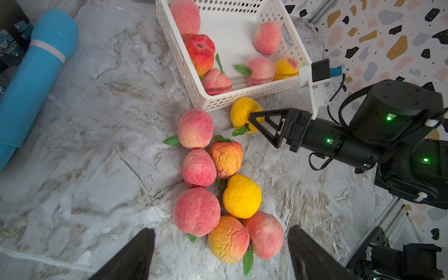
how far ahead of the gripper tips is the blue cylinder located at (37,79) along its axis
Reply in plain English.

In the gripper's forward direction, the gap from the tips to the blue cylinder located at (37,79) measures 0.170 m.

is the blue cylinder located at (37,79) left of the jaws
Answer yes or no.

yes

